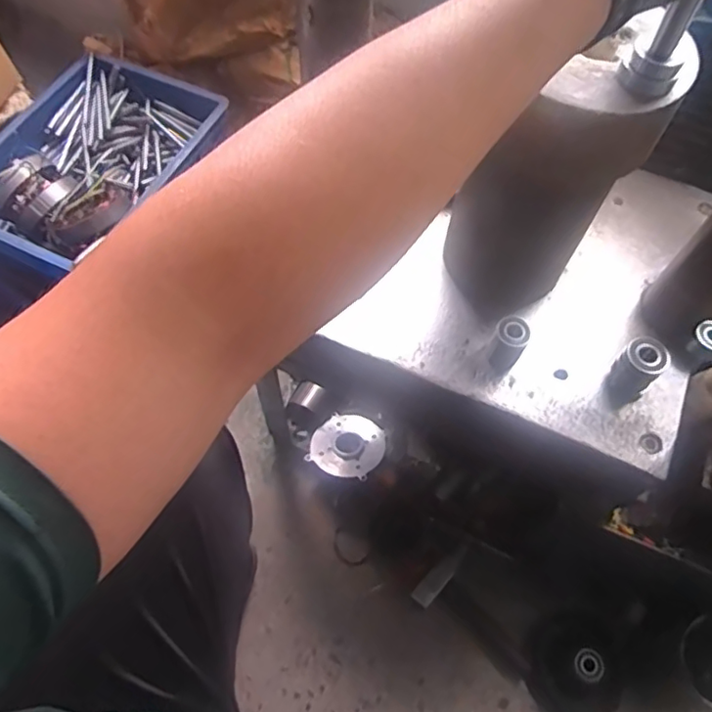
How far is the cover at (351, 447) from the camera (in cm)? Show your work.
Edges: (309, 447), (386, 447)
Actual size: about 12.8 cm
Size in pixels = 386 - 309 = 77 px
Focal length: about 580 px
Depth = focal length * actual size / size in pixels = 580 * 12.8 / 77 = 96.4 cm
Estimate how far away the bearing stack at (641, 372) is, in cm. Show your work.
Edges: (664, 346), (609, 401)
Actual size: about 7.6 cm
Size in pixels = sqrt((664 - 609)^2 + (401 - 346)^2) = 78 px
Depth = focal length * actual size / size in pixels = 580 * 7.6 / 78 = 56.5 cm
